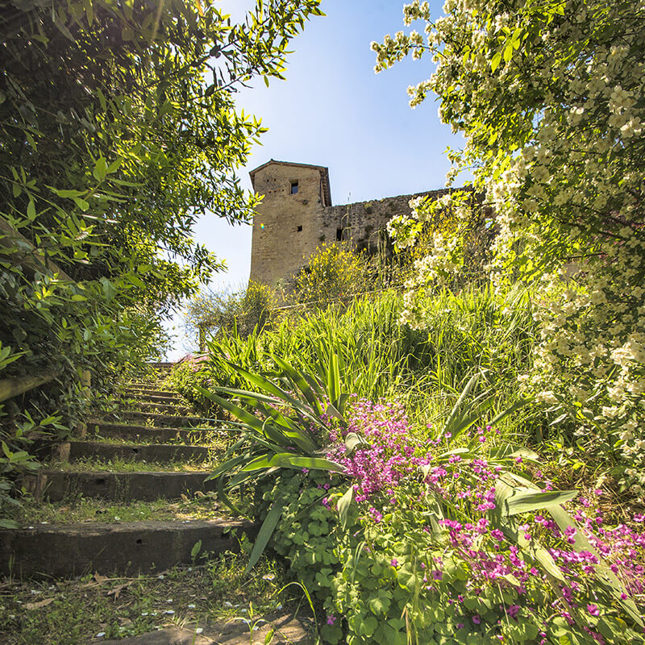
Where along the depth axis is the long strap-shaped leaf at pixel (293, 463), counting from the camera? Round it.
The camera is separated from the long strap-shaped leaf at pixel (293, 463) by 165 centimetres.

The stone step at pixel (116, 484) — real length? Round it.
A ruler laid along the stone step at pixel (116, 484) would read about 103 centimetres.

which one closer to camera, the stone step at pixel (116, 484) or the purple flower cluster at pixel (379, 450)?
Of the stone step at pixel (116, 484) and the purple flower cluster at pixel (379, 450), nearest the camera position is the purple flower cluster.

